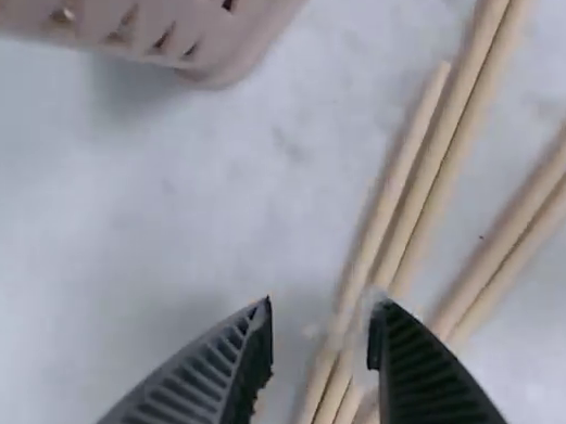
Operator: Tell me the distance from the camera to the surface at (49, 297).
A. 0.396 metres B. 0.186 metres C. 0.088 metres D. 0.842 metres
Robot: B.
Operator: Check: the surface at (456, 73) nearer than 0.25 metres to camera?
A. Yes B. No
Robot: A.
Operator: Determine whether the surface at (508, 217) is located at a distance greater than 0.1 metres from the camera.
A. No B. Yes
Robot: B.
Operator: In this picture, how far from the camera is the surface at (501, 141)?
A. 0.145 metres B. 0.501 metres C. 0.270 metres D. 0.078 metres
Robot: A.
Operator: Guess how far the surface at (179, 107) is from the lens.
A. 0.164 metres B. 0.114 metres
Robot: A.
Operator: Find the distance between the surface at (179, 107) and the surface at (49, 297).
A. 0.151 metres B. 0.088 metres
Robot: B.
